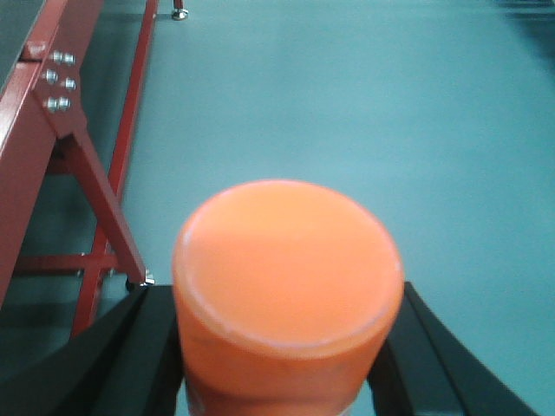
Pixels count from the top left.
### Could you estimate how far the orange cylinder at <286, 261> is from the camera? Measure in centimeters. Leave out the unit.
9.7

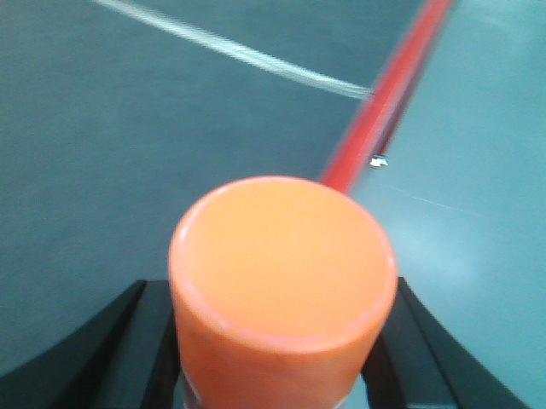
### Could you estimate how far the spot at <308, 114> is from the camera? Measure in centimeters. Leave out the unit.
59.8

